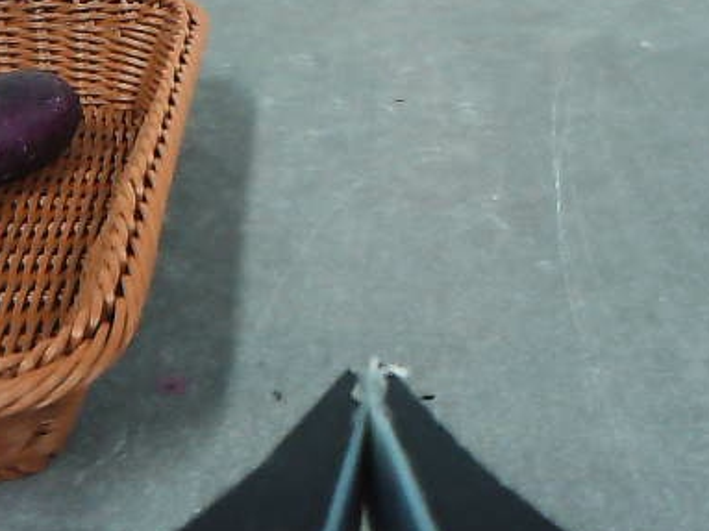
lens-to-spot at pixel (380, 45) distance: 55.7 centimetres
more distant of the spot at pixel (34, 26) / the spot at pixel (84, 400): The spot at pixel (34, 26)
the spot at pixel (102, 489) depth estimate: 25.9 centimetres
depth to the spot at pixel (173, 463): 26.9 centimetres
dist the spot at pixel (380, 45) to the spot at pixel (173, 463): 36.5 centimetres
distance camera to the spot at pixel (204, 97): 47.6 centimetres
